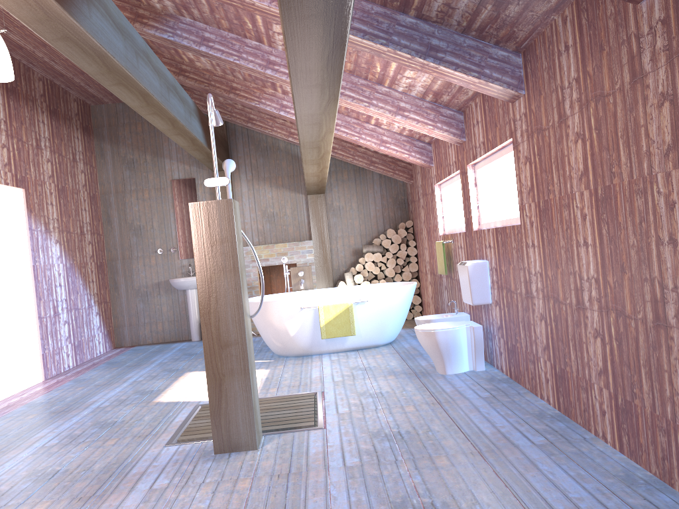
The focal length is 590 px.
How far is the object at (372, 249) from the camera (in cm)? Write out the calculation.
Edges: (362, 249), (384, 249)
Real span ≈ 32.0 cm
Span in the image = 384 - 362 = 22 px
Distance = focal length · real span / span in the image = 590 · 32.0 / 22 = 858.2 cm
